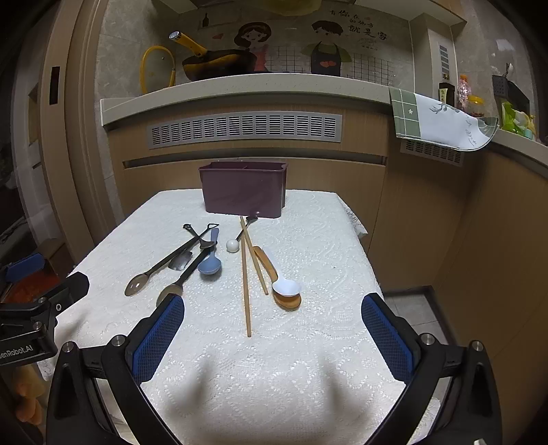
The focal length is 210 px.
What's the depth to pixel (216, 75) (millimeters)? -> About 614 millimeters.
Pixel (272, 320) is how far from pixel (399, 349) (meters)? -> About 0.181 meters.
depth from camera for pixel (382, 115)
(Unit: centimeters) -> About 47.4 centimeters.
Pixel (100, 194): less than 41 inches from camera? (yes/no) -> Yes.
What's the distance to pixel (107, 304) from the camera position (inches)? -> About 8.8 inches.
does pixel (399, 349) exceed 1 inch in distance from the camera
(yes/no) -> Yes.
